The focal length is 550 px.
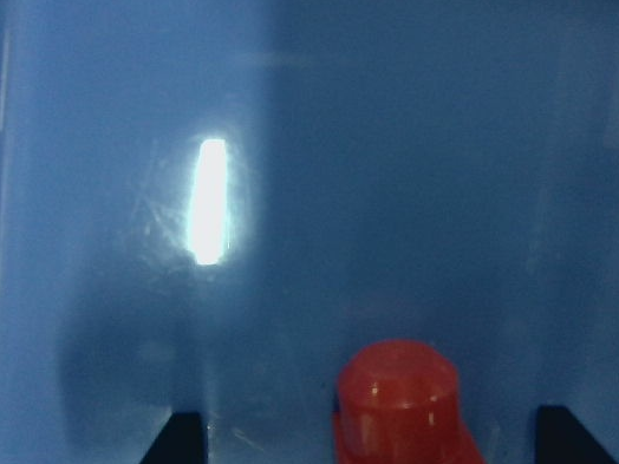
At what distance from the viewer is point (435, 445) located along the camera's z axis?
0.386 ft

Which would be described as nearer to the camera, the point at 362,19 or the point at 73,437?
the point at 362,19

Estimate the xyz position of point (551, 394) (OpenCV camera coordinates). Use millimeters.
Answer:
(64, 43, 143)

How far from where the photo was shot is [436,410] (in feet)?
0.386

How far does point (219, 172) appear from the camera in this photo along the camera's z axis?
12.5 cm

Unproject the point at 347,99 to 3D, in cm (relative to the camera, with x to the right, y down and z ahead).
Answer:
(0.9, -3.0, 12.3)

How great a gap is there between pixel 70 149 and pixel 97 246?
0.023m

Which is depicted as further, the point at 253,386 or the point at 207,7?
the point at 253,386

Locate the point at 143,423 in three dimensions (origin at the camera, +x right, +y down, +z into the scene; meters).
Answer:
(-0.042, 0.048, 0.139)

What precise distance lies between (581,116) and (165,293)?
0.348ft

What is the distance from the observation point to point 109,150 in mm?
123

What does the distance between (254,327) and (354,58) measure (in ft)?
0.222

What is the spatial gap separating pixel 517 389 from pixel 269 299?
69 mm

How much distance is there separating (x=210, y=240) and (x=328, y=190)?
0.098ft

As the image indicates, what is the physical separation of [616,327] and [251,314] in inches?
3.68

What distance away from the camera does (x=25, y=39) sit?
0.116 m

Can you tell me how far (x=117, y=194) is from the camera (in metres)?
0.125

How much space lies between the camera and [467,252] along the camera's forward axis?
0.133m

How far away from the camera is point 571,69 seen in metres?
0.123

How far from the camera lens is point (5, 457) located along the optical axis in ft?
0.457

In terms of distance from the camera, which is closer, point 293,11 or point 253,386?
point 293,11
